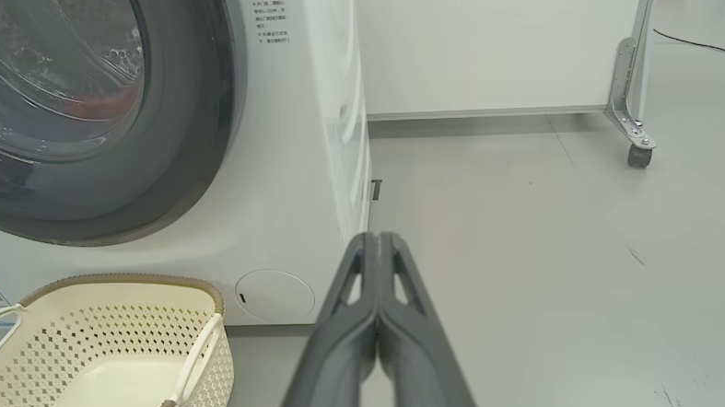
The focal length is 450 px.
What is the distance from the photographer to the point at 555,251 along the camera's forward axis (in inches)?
29.08

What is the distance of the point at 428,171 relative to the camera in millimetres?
1006

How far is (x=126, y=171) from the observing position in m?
0.461

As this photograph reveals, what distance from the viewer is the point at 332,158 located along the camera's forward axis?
47.4 centimetres

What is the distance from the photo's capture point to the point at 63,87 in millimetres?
498

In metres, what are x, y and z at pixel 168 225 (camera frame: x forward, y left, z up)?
(0.486, 0.213, -0.024)

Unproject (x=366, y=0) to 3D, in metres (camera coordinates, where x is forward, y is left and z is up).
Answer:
(0.954, -0.005, 0.415)

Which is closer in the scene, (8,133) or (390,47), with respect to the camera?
(8,133)

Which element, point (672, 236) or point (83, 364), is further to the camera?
point (672, 236)

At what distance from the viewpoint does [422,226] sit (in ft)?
2.726

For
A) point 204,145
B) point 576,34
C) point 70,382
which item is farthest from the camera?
point 576,34

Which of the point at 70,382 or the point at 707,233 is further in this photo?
the point at 707,233

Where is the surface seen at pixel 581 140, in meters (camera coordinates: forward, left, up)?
(1.064, -0.509, 0.146)

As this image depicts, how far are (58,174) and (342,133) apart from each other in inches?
12.52

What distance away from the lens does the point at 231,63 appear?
15.82 inches

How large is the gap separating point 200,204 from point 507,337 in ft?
1.410

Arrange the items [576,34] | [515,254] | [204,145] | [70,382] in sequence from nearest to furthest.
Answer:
1. [204,145]
2. [70,382]
3. [515,254]
4. [576,34]

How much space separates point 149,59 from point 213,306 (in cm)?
28.1

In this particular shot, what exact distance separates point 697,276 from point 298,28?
2.186 feet

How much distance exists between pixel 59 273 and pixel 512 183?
80.0 centimetres

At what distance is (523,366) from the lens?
1.818 ft

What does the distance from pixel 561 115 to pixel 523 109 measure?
172 mm

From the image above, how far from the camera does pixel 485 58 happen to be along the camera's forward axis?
3.257ft
